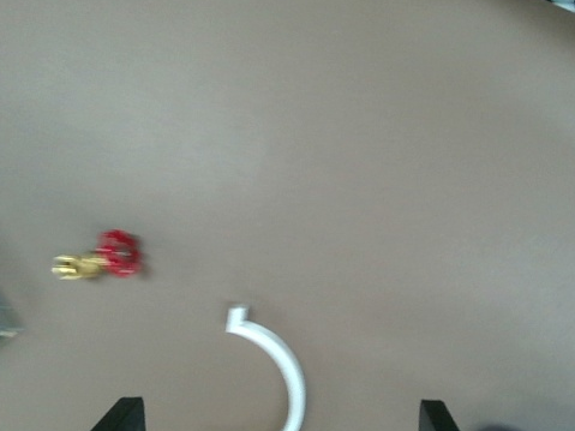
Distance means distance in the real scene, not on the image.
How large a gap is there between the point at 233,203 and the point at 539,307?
34.4cm

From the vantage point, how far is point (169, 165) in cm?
51.4

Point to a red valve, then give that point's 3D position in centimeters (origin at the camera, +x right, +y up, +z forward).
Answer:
[105,256], at (-18.3, -4.2, 47.4)

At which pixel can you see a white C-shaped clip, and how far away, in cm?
(297,399), 47.2 cm

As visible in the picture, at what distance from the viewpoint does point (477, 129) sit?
0.482 metres

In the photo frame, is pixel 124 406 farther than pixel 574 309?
No

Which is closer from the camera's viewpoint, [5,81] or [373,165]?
[373,165]

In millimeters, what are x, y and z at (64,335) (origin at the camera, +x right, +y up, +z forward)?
(-250, -135, 523)

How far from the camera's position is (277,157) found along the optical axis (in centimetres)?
50.2

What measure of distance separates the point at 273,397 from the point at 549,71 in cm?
45.1

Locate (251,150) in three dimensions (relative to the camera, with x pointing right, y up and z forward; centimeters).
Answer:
(-3.8, 6.8, 50.5)

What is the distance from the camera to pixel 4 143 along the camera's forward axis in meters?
0.533

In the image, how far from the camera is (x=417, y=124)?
1.602ft

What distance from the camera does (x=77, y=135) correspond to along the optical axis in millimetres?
525

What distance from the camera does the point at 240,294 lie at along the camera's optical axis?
19.82 inches

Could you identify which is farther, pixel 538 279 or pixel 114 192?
pixel 114 192

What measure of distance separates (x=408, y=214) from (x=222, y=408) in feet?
0.962

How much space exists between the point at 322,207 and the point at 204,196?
5.01 inches

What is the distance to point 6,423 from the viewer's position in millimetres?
527
